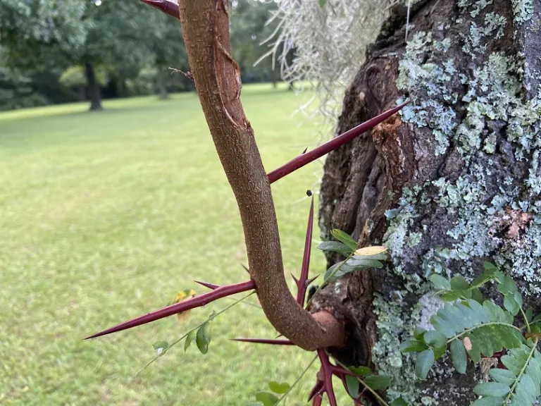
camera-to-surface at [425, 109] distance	38.0cm.
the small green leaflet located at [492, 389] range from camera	30.3cm.
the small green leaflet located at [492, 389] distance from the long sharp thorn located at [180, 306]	17.8cm.
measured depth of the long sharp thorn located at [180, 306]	33.2cm.
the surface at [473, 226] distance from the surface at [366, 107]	11.8cm.
